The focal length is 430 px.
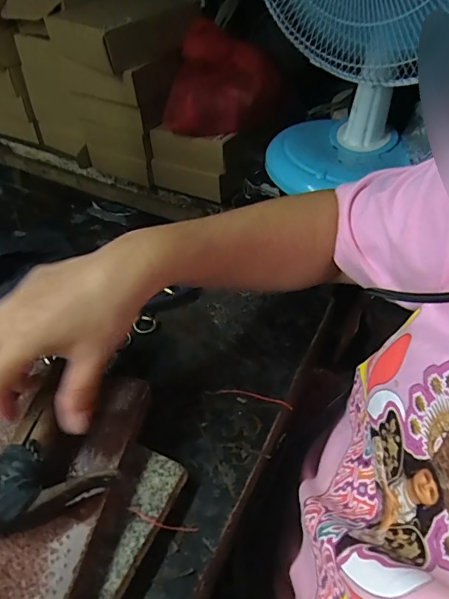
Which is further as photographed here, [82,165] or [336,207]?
[82,165]

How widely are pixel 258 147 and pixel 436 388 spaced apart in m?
0.874

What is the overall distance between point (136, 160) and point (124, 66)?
9.50 inches

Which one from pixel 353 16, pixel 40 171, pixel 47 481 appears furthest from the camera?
pixel 40 171

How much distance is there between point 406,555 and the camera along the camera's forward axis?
239 millimetres

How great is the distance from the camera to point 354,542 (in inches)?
10.14

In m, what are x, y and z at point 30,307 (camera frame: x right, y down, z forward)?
(-0.122, 0.005, 0.270)

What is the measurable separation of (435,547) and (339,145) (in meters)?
0.703

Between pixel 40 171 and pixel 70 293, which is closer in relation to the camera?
pixel 70 293

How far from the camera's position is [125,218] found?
1159 mm

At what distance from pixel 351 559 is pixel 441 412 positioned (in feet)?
0.329

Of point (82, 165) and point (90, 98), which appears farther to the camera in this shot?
point (82, 165)

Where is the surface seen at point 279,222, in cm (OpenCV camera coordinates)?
(4.4, -6.1, 34.1)

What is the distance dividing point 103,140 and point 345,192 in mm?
867

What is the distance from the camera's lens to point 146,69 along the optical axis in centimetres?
89.8

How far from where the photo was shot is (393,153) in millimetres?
768

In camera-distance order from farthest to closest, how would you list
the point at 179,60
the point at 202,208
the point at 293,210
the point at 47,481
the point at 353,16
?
the point at 202,208, the point at 179,60, the point at 353,16, the point at 293,210, the point at 47,481

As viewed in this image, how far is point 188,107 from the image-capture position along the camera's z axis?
87.7cm

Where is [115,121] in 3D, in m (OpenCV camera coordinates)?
(-0.251, -0.410, 0.992)

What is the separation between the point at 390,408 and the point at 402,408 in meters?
0.017

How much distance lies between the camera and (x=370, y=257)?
13.21 inches

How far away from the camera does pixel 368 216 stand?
1.100ft

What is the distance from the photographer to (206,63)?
911mm
